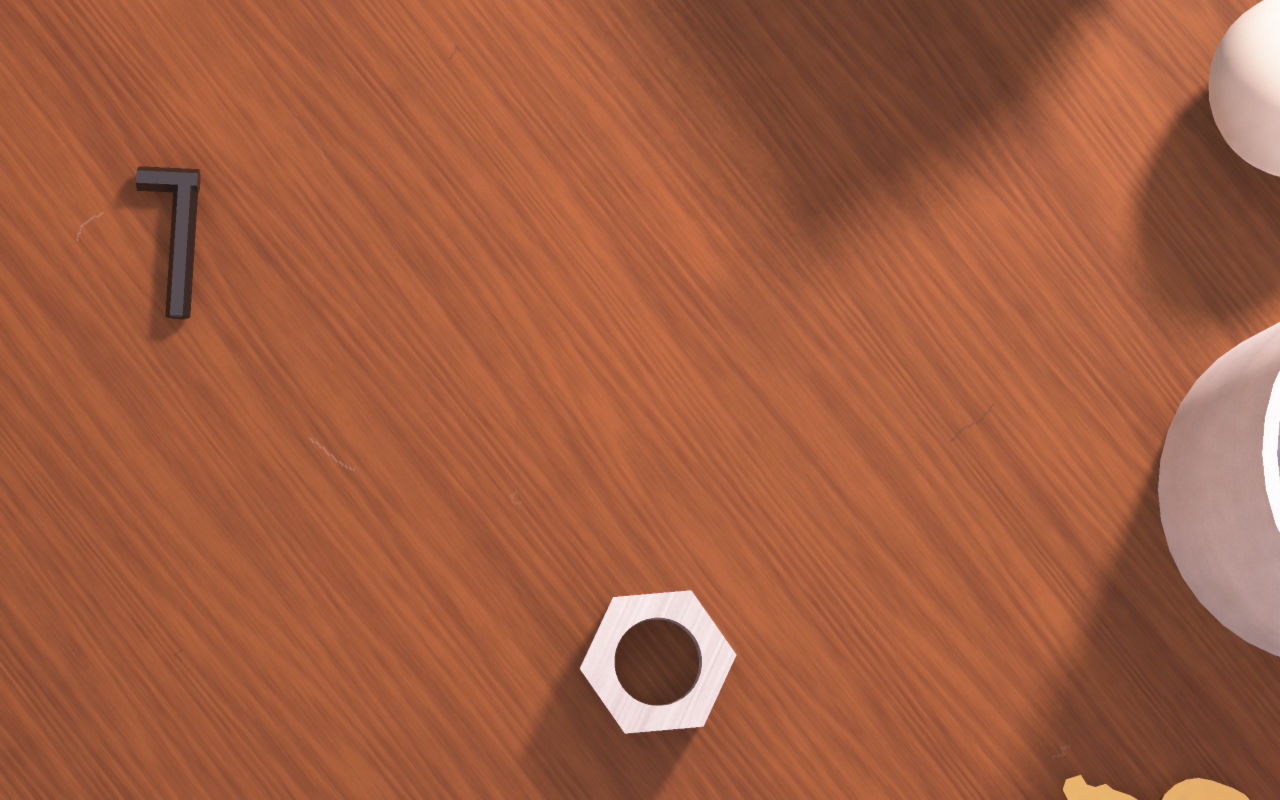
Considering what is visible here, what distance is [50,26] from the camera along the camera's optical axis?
0.675 m

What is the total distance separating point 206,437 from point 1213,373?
0.796ft

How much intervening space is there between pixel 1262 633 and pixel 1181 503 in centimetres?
3.6

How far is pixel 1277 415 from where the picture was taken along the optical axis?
567 millimetres

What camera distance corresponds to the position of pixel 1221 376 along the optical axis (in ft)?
2.087

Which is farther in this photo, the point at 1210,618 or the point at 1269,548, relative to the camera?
the point at 1210,618

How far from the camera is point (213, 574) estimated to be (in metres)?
0.662

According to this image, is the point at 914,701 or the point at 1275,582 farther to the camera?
the point at 914,701

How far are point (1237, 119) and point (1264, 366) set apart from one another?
8.5 cm

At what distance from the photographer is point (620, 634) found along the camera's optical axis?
25.41 inches

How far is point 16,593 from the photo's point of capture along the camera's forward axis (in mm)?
661

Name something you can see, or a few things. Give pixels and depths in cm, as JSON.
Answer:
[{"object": "hex key", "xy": [180, 230], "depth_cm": 66.5}]

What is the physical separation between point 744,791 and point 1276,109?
20.4 centimetres

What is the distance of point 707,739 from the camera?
66.0cm

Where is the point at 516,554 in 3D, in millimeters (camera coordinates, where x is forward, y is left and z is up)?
(664, 30, -37)

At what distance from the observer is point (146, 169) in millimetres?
668

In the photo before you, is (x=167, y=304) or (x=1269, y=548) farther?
(x=167, y=304)

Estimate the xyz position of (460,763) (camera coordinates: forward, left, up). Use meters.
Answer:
(0.659, 0.043, -0.087)
